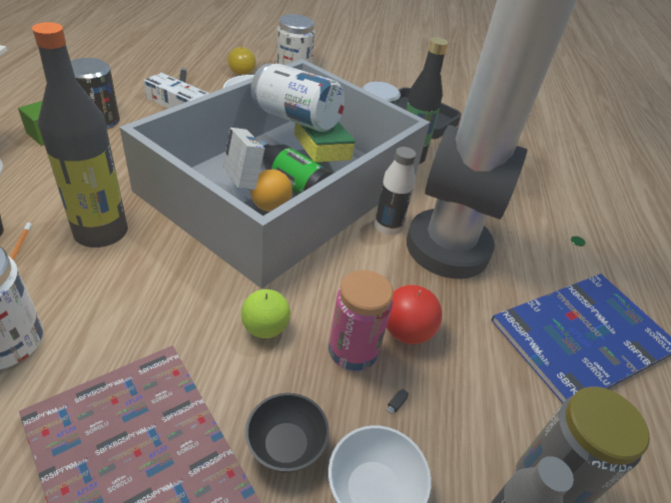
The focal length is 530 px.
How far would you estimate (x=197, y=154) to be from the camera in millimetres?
924

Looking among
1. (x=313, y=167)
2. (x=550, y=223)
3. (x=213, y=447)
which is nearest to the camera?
(x=213, y=447)

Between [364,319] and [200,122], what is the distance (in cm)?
49.4

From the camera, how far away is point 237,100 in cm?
93.1

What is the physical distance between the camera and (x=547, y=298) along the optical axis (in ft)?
2.56

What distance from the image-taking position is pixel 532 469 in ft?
1.52

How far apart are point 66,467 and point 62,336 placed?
17.9 centimetres

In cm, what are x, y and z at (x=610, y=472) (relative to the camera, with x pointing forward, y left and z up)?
(46.6, -24.7, -19.9)

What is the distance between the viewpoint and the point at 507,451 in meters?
0.61

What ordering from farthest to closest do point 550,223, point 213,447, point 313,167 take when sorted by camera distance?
1. point 550,223
2. point 313,167
3. point 213,447

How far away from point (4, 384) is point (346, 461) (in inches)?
15.58

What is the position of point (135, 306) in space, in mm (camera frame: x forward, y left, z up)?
(703, 265, -73)

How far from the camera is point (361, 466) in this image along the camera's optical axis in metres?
0.57

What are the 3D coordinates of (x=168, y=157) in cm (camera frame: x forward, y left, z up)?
(74.8, 23.6, 13.3)

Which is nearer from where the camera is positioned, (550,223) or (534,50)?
(534,50)

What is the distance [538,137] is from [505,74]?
62.6 cm

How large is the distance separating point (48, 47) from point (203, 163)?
0.37 metres

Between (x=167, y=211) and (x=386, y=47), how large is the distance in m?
0.87

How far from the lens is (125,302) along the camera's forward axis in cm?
70.6

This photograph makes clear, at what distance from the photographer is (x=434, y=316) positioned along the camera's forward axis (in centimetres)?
66.8

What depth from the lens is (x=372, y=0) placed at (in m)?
1.68

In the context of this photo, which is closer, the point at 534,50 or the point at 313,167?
the point at 534,50
